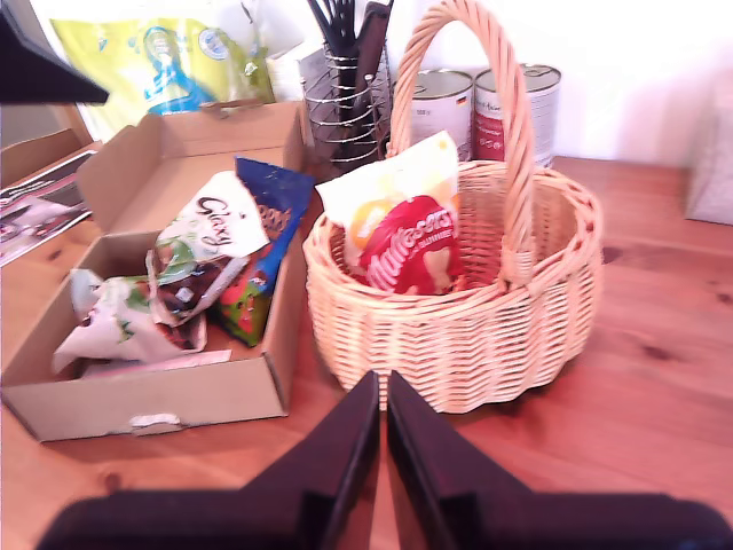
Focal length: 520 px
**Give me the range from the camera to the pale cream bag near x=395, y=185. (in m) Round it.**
0.37 metres

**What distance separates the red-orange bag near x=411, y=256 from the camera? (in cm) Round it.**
36 centimetres

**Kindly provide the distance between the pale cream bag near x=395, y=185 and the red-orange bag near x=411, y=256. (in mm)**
52 millimetres

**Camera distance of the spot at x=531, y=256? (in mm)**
295 millimetres

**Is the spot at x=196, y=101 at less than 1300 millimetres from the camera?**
Yes

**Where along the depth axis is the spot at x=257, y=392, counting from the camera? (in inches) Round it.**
15 inches

